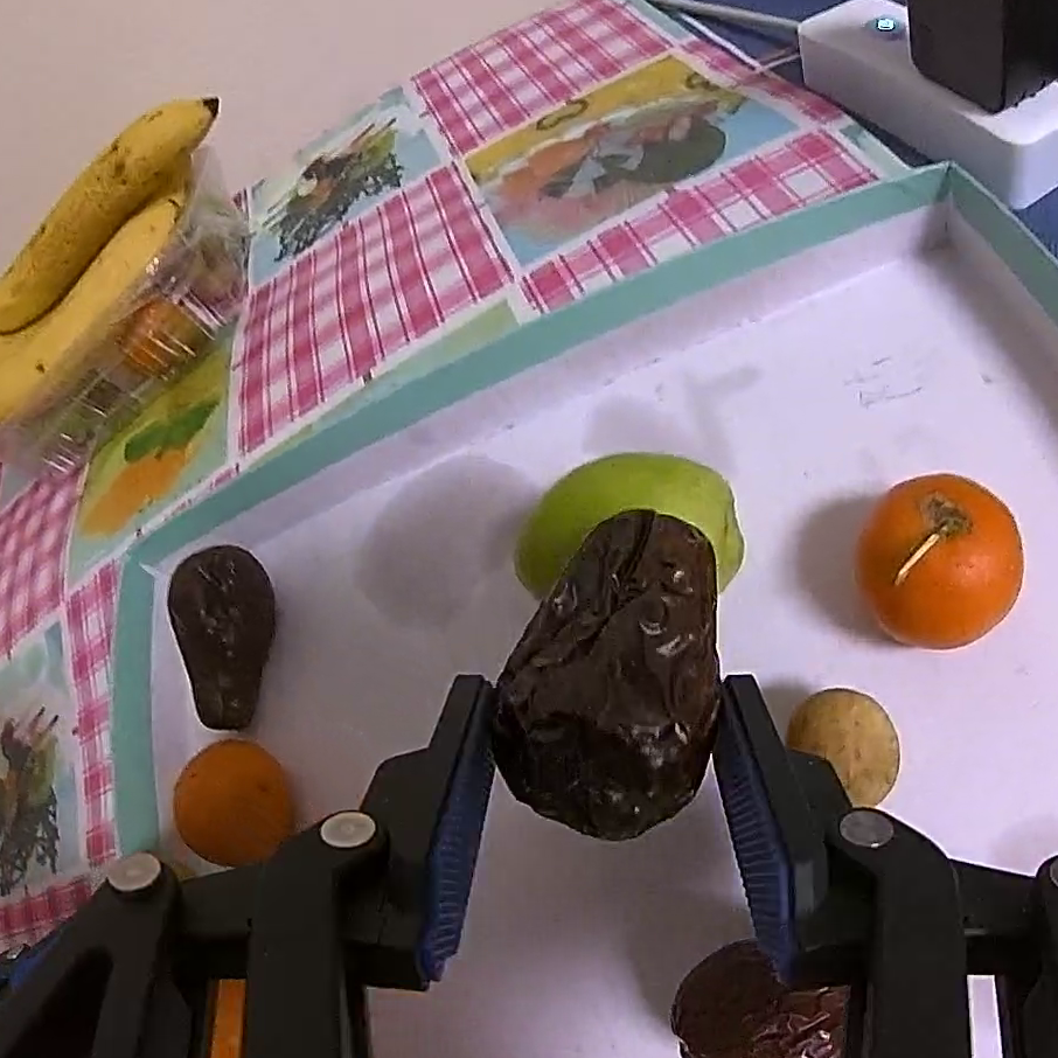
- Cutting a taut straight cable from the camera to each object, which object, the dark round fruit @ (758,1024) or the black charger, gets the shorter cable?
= the dark round fruit
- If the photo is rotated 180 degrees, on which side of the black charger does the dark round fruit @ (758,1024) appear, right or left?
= right
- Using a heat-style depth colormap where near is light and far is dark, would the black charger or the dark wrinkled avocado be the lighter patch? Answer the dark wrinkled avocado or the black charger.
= the dark wrinkled avocado
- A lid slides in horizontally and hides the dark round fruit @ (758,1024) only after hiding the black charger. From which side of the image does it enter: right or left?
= right
